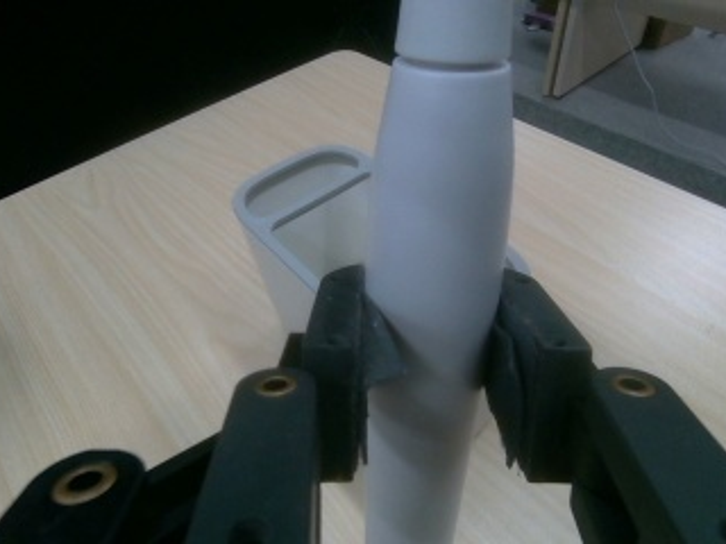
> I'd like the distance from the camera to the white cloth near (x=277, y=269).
No white cloth in view
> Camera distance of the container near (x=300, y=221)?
Approximately 24.7 centimetres
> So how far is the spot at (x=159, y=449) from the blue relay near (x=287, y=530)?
Not in view
